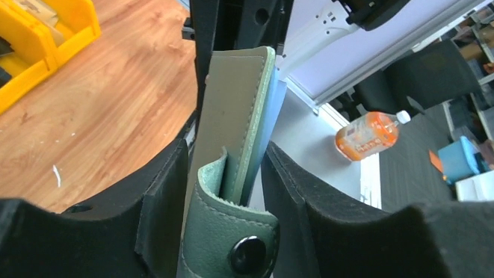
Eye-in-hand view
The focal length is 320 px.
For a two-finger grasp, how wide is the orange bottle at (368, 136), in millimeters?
107 millimeters.
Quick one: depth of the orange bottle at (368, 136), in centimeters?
87.2 centimeters.
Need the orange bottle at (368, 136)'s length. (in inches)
8.0 inches.
